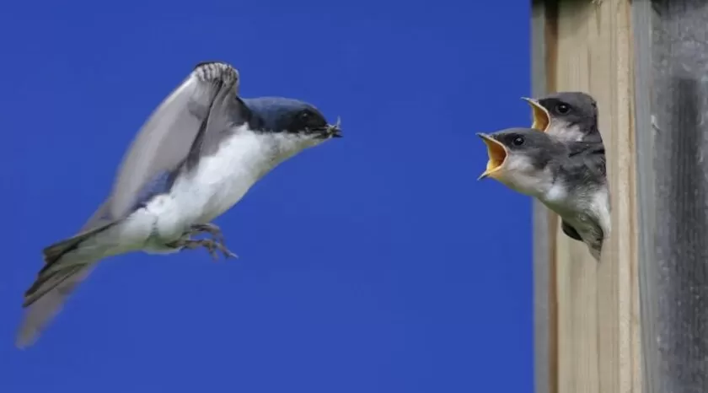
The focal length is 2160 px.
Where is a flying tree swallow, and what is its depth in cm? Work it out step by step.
Position in the image: (179, 180)
Edges: (17, 337), (295, 99)
Span in pixels = sqrt((295 - 17)^2 + (337 - 99)^2) = 366 px
True span: about 12.6 cm
Depth = focal length * true span / span in pixels = 2160 * 12.6 / 366 = 74.4 cm
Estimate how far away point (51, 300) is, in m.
0.736
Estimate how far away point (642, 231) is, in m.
0.820
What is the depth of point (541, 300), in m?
0.867
